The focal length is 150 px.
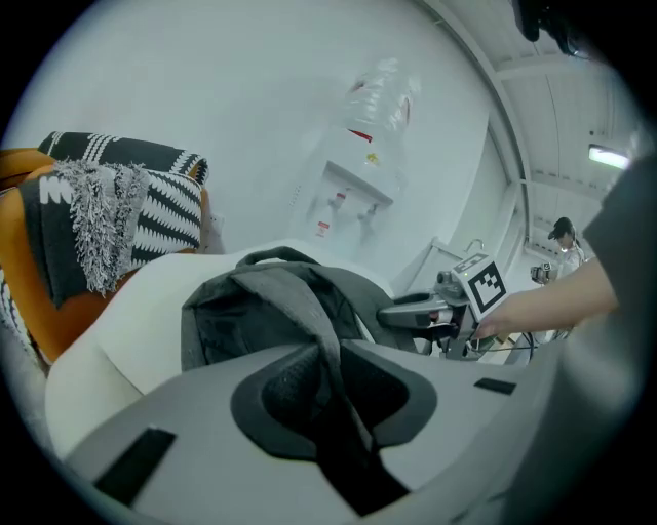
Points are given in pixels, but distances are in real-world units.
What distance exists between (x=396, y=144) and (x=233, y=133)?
0.648m

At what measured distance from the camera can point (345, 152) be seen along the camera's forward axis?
1.163 ft

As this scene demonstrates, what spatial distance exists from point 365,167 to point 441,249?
3.042 feet

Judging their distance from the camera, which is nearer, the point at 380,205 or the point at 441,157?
the point at 380,205

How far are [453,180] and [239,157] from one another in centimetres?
135.3

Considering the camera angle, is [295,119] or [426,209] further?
[426,209]

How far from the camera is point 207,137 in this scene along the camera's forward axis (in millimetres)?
447

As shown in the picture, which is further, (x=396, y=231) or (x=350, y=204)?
(x=396, y=231)

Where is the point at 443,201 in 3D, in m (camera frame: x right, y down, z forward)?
(0.845, -0.421, 0.920)

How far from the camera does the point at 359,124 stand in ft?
1.293

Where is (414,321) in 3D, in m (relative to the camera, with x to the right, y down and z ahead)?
(0.123, 0.087, 0.193)

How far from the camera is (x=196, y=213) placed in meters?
0.409

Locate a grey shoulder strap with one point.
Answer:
(307, 307)

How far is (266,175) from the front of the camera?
58.9cm

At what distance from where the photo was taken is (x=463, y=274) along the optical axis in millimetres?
170

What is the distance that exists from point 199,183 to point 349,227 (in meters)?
0.650

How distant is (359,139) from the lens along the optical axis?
35.1 centimetres

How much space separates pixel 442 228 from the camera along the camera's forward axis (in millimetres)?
1014
